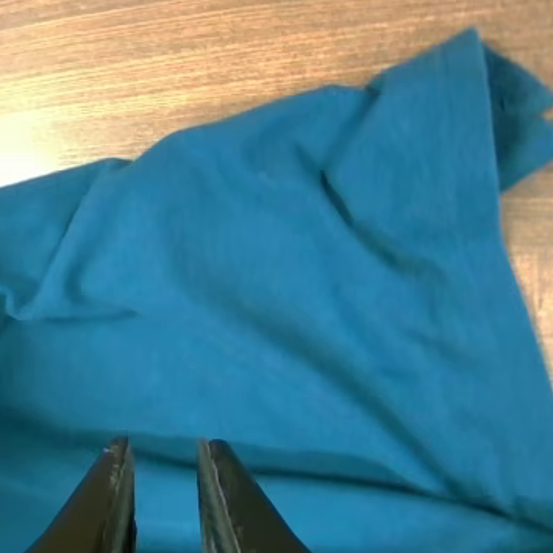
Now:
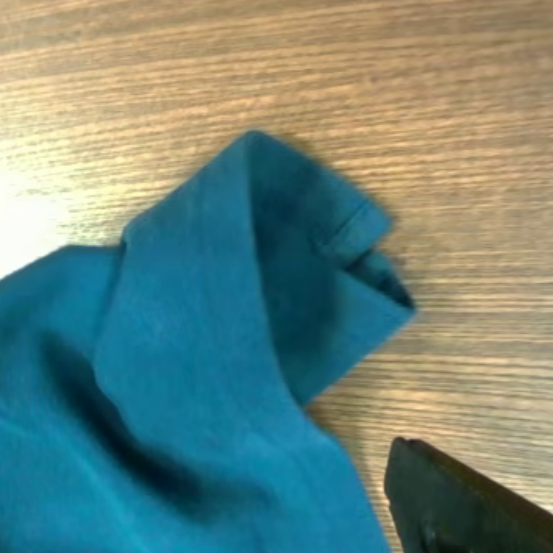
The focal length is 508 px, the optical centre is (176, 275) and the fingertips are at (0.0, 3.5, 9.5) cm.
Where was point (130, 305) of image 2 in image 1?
[385, 119]
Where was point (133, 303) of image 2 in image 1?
[388, 118]
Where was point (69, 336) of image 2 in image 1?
[308, 149]
